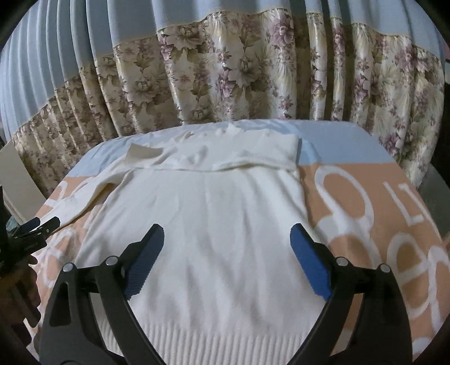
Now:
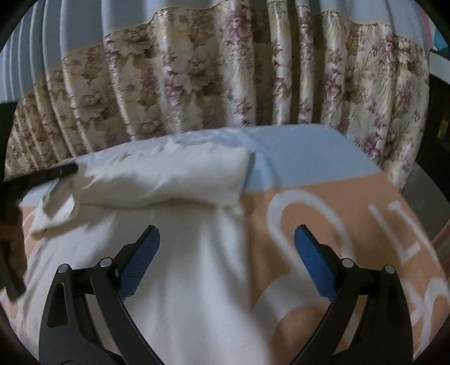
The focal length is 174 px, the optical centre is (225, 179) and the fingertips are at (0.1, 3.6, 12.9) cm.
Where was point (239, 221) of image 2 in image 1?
[297, 180]
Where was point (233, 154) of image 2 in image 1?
[287, 138]
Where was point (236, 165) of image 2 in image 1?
[290, 146]
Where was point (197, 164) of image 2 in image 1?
[259, 144]
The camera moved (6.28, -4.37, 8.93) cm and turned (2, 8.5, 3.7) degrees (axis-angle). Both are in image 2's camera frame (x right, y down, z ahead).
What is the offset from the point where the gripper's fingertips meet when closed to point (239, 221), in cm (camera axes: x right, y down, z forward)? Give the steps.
Match in image 1: (297, 180)
Lens distortion: small
Without the rotation = (297, 180) rotated by (-2, -8.5, -3.7) degrees = (268, 182)
Parallax in y = 182 − 221 = -39 px
Pixels from centre = 182 − 179 = 3 px
Depth = (focal length × move down − pixels from centre × move ahead) ÷ parallax = (174 × (-4.37) − 3 × 8.93) ÷ (-39) = (-760.38 − 26.79) ÷ (-39) = -787.17 ÷ (-39) = 20.2 cm
Right of the camera = (x − centre x) × depth ÷ focal length = (239 − 225) × 20.2 ÷ 174 = 1.6 cm
Down from the camera = (y − centre y) × depth ÷ focal length = (221 − 179) × 20.2 ÷ 174 = 4.9 cm
From the fingertips = (right, down, depth) − fingertips = (1.6, 4.9, 20.2) − (0.1, 3.6, 12.9) = (1.5, 1.3, 7.3) cm
Between the fingers? no
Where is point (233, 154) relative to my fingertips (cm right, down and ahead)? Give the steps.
Match in image 1: (287, 138)
Lens distortion: too large to triangulate
Depth ≈ 30.7 cm
Right of the camera = (x − centre x) × depth ÷ focal length = (233 − 225) × 30.7 ÷ 174 = 1.4 cm
Down from the camera = (y − centre y) × depth ÷ focal length = (154 − 179) × 30.7 ÷ 174 = -4.4 cm
From the fingertips = (right, down, depth) − fingertips = (1.4, -4.4, 30.7) − (0.1, 3.6, 12.9) = (1.3, -8.0, 17.8) cm
Between the fingers? no
